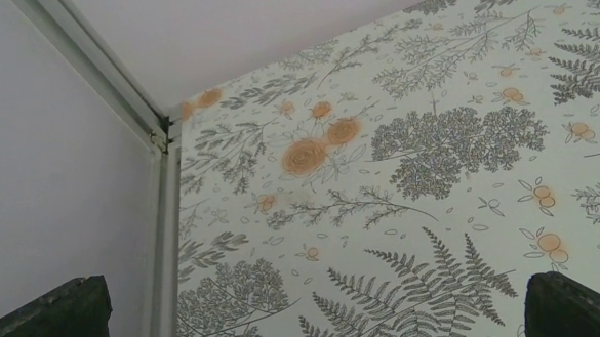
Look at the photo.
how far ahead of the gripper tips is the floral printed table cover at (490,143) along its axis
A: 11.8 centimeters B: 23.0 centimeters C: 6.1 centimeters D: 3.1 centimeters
B
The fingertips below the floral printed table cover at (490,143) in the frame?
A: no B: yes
B
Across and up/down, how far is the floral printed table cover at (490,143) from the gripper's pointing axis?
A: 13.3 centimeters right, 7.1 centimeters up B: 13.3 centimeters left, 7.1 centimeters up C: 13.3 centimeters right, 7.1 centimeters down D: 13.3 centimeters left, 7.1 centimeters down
C
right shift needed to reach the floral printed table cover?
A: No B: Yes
B
